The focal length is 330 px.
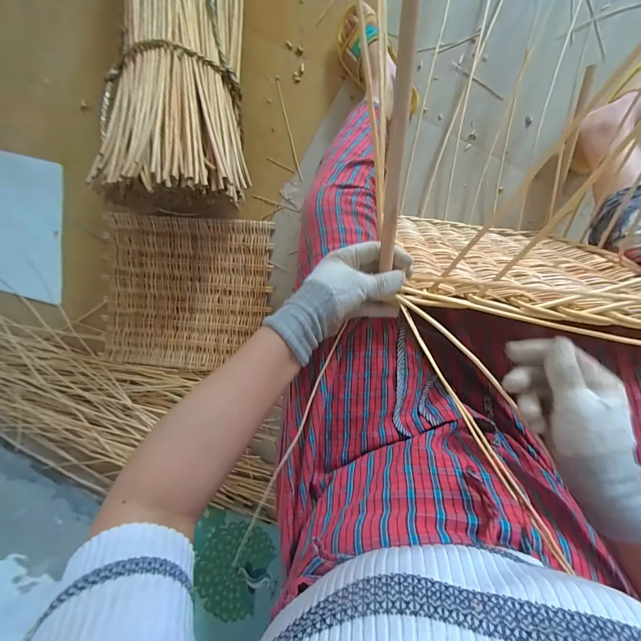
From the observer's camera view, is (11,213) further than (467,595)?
Yes

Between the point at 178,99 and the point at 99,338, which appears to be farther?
the point at 99,338

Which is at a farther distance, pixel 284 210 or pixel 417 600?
pixel 284 210

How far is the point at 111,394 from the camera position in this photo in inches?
31.32

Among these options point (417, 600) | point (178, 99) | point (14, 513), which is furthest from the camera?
point (14, 513)

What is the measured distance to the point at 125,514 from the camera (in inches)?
9.87

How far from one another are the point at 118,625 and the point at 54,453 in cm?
88.6

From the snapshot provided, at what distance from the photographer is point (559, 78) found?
63.6 cm

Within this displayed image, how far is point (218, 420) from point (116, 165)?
52.9 centimetres

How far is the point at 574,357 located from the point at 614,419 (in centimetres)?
5.7

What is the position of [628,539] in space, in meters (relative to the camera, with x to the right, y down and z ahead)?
(0.248, 0.177, 0.265)

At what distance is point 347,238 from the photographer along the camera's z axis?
41.4 centimetres

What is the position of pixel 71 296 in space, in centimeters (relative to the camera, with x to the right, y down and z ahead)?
(-61.0, -6.0, 80.5)

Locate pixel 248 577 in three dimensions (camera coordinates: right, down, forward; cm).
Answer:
(-15.4, 54.8, 70.0)

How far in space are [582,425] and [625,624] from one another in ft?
0.461

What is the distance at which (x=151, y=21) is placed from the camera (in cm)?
58.0

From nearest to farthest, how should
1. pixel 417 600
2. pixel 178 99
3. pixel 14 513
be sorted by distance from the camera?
pixel 417 600 < pixel 178 99 < pixel 14 513

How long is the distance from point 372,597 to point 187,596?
12.8cm

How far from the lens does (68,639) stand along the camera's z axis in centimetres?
17.7

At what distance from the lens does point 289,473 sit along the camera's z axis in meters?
0.393

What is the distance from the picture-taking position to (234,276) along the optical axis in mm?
769

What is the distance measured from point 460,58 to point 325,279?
68.6 centimetres

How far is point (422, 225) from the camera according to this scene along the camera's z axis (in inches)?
26.82
